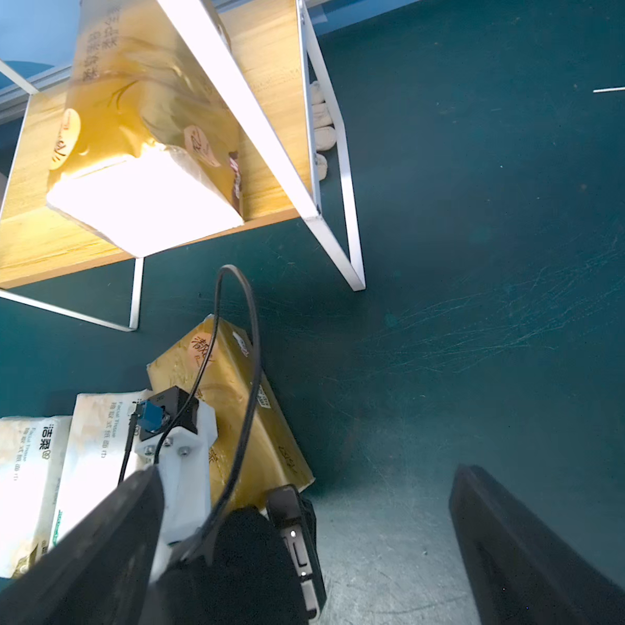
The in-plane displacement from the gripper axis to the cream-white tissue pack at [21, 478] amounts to 292 millimeters to the left and 231 millimeters down.
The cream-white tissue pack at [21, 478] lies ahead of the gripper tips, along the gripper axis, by 181 millimeters.
